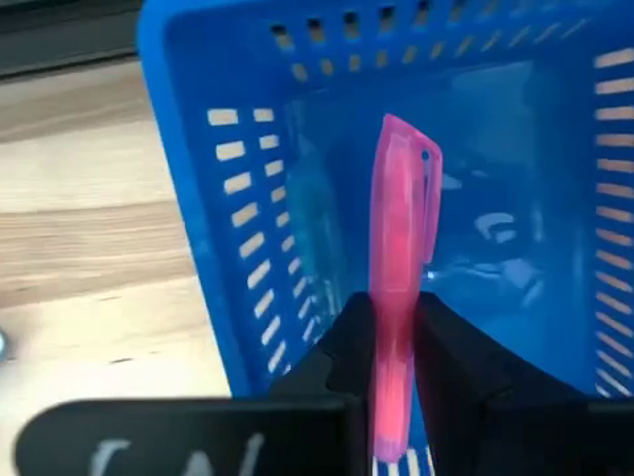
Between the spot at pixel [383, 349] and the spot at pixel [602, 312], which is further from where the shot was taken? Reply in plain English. The spot at pixel [602, 312] is further away.
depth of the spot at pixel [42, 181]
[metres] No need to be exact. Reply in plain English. The camera is 0.14 m from the spot at pixel [42, 181].
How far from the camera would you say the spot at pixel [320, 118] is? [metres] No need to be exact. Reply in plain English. Around 0.12 m.
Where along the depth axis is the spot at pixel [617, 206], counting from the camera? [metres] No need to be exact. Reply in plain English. Somewhere near 0.11 m.
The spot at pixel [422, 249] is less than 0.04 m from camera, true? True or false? False
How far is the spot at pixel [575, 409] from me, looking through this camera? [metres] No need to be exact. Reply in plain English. The camera is 0.04 m from the spot at pixel [575, 409].
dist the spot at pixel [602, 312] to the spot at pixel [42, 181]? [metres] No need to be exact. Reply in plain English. About 0.18 m, straight-line.
